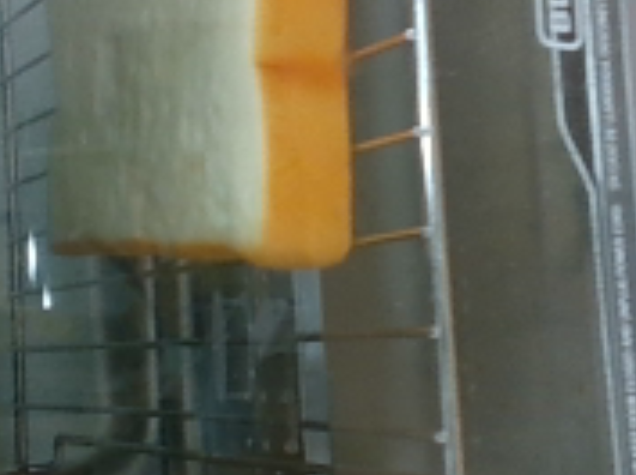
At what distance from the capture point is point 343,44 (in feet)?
0.68

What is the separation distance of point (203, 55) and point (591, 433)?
108 mm

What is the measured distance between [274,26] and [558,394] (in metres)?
0.09

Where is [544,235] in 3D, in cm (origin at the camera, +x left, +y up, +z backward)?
(-4.6, 0.0, -22.6)

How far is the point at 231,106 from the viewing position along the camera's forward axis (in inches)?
8.19

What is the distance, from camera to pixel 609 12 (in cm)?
22.8

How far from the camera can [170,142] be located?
0.740ft

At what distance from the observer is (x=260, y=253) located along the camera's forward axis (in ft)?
0.67

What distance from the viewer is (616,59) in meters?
0.23

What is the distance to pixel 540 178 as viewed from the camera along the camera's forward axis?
0.741 ft

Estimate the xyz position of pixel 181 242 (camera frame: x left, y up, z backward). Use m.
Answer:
(0.028, -0.001, -0.224)

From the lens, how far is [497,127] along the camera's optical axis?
8.89 inches

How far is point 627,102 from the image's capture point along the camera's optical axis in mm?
226

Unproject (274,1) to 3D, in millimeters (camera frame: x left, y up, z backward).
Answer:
(8, 44, -203)
